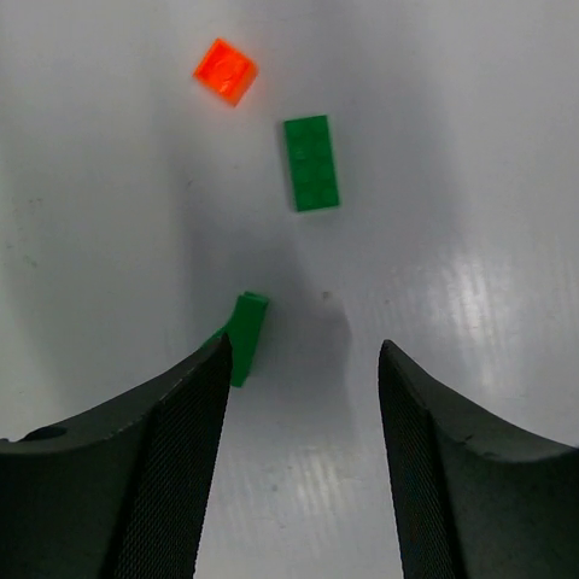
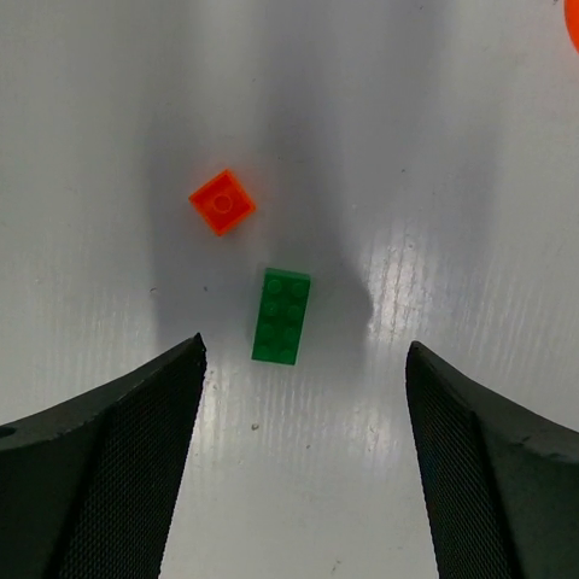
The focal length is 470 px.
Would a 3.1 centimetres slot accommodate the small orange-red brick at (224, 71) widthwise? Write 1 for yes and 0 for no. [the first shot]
1
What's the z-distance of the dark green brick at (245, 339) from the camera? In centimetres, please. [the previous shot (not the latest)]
16.3 centimetres.
